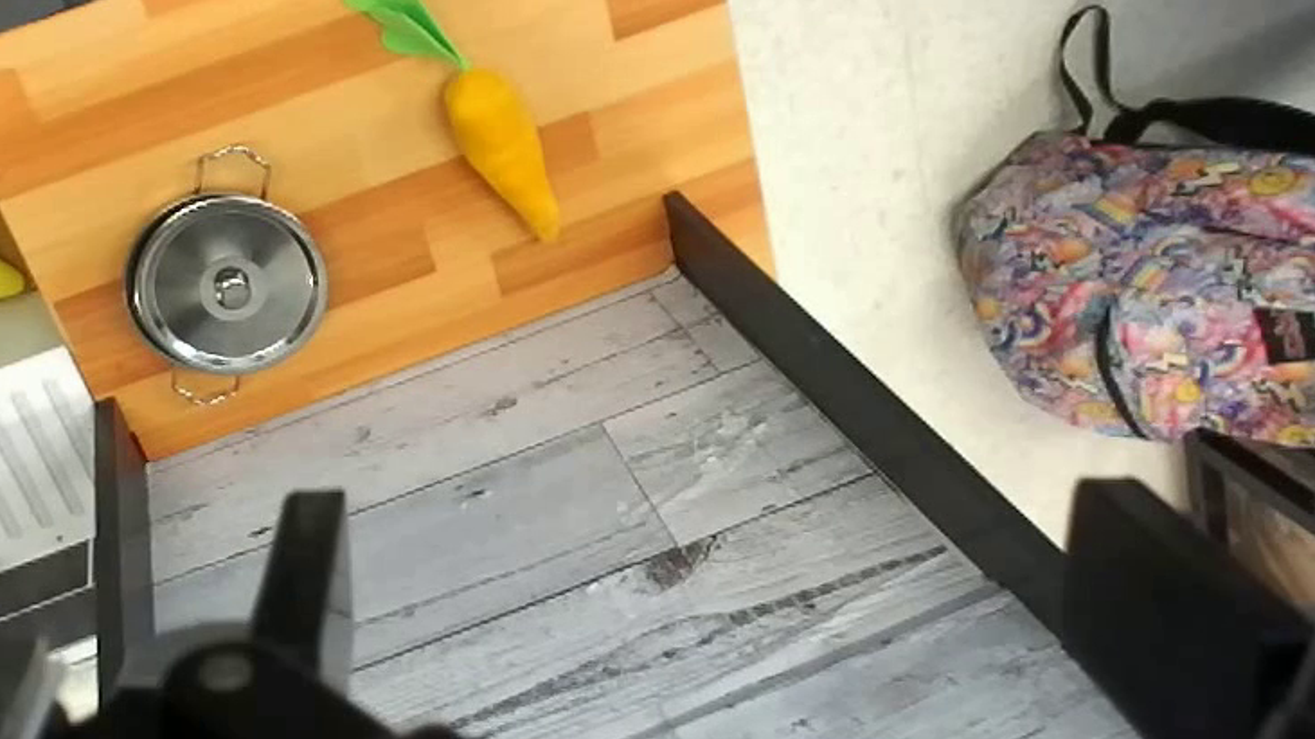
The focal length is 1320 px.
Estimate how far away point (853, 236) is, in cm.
142.1
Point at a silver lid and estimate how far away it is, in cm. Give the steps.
Position in the image: (232, 267)
Edges: (126, 284), (326, 284)
Size in pixels = 326 - 126 = 200 px
True size ≈ 9.9 cm
Depth = focal length × true size / size in pixels = 1320 × 9.9 / 200 = 65.3 cm
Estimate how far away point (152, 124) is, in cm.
66.5
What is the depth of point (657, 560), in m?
0.554
